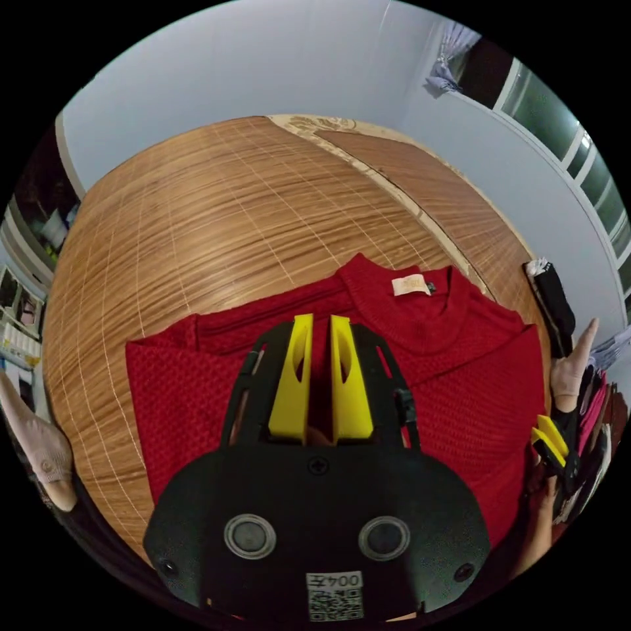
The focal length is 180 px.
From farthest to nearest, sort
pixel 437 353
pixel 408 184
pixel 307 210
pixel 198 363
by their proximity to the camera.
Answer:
1. pixel 408 184
2. pixel 307 210
3. pixel 437 353
4. pixel 198 363

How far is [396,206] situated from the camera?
309 mm

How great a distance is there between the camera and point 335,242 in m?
0.242

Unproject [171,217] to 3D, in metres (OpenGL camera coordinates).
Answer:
(-0.248, 0.177, -0.224)

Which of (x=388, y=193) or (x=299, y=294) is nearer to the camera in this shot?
(x=299, y=294)

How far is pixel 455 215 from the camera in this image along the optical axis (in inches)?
14.30

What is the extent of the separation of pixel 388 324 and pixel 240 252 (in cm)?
19.8

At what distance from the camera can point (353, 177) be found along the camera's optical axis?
0.327 meters

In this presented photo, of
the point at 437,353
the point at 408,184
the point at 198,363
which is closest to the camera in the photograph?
the point at 198,363

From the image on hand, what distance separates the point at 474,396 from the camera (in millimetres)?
166

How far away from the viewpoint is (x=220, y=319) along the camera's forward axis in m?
0.164

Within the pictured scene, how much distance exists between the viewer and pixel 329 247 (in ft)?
0.776

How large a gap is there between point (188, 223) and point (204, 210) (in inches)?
1.44

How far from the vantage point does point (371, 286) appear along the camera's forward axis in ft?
0.664

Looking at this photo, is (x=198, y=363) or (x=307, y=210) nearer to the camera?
(x=198, y=363)

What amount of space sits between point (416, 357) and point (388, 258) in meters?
0.145

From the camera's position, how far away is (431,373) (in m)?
0.175

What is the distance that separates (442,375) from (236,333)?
0.221m

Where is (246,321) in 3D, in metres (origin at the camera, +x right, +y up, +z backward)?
(-0.068, 0.000, -0.169)

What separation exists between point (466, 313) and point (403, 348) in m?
0.135

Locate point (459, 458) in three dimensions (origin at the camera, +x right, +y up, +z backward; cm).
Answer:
(16.5, -16.0, -14.1)

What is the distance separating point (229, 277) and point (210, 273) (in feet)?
0.089

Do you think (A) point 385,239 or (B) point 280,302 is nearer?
(B) point 280,302
